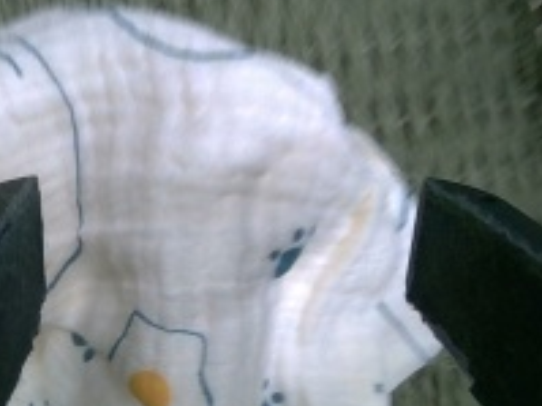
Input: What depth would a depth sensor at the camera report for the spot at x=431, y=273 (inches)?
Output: 4.0 inches
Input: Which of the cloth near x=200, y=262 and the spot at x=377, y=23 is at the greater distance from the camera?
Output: the spot at x=377, y=23
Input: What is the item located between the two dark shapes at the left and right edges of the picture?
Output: It is a piece of white fabric with a printed pattern.
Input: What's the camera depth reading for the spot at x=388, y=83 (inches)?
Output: 7.5 inches
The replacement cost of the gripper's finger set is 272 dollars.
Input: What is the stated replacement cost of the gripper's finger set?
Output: The stated replacement cost is 272 dollars.
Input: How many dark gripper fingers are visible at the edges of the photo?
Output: Two fingers
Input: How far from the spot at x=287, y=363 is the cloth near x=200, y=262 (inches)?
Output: 1.5 inches
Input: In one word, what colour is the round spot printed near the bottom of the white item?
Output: Orange
